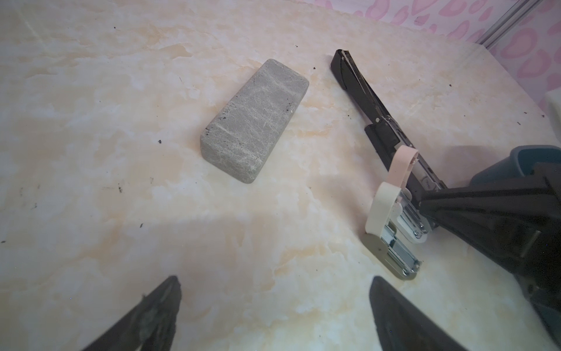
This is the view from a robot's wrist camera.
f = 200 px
Input: How far must the end effector move forward until its tips are level with the grey speckled block at (255, 121), in centimetres? Roughly is fine. Spell it out.
Output: fifteen centimetres
Input: The grey speckled block at (255, 121), left of the hand or right of it?
Output: left
Input: My hand camera: how far up or down to the grey speckled block at (255, 121) from my aim, in centimetres? Roughly is fine. Spell it out.
Output: up by four centimetres
